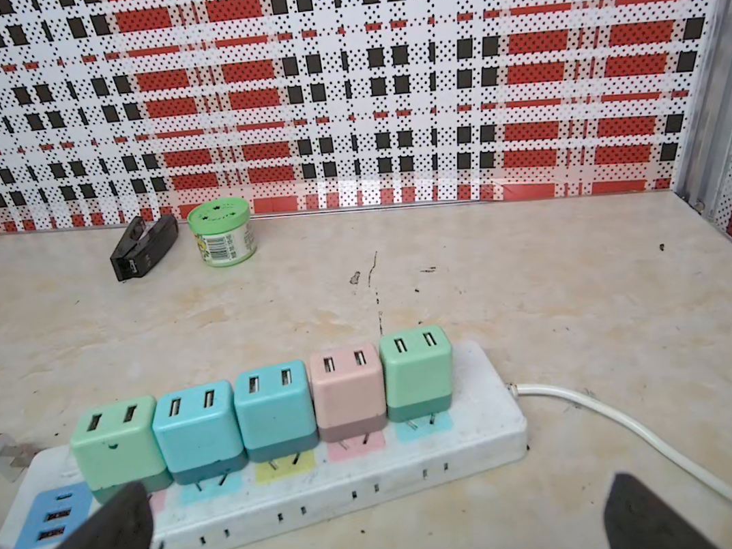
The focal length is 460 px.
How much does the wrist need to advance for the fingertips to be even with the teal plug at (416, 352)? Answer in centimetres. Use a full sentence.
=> Counting only the direction the gripper points, the teal plug at (416, 352) is ahead of the jaw tips by 14.6 cm.
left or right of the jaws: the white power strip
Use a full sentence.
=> The white power strip is positioned to the gripper's left.
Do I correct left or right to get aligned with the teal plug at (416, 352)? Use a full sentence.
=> To reach the teal plug at (416, 352), the hand has to go right.
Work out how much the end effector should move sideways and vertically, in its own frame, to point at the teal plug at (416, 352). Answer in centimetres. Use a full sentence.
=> In the gripper frame, pointing the fingers straight at the teal plug at (416, 352) calls for a shift of 2.8 cm to the right and 8.0 cm down.
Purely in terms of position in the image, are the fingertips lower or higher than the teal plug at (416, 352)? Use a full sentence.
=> In the image, the fingertips appear lower than the teal plug at (416, 352).
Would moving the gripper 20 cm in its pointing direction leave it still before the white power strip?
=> No.
